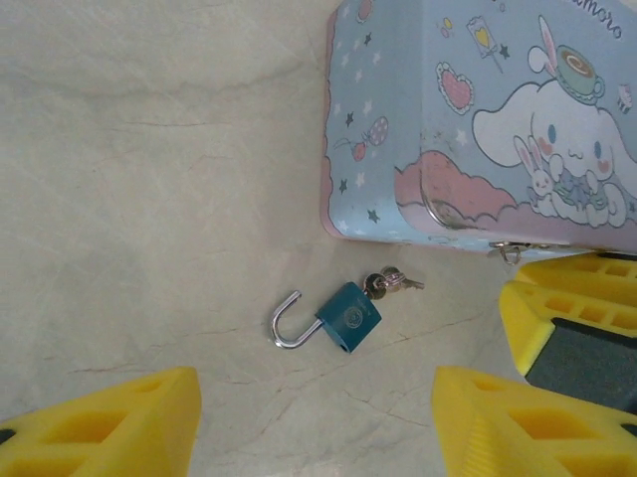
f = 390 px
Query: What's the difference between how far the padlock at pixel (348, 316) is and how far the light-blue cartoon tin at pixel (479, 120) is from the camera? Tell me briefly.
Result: I'd say 4.1cm.
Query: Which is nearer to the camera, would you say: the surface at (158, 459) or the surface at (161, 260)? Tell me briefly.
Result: That's the surface at (158, 459).
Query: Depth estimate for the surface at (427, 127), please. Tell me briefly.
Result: The surface at (427, 127) sits about 13.3cm away.
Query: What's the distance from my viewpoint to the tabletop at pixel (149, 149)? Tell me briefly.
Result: About 15.9cm from the camera.
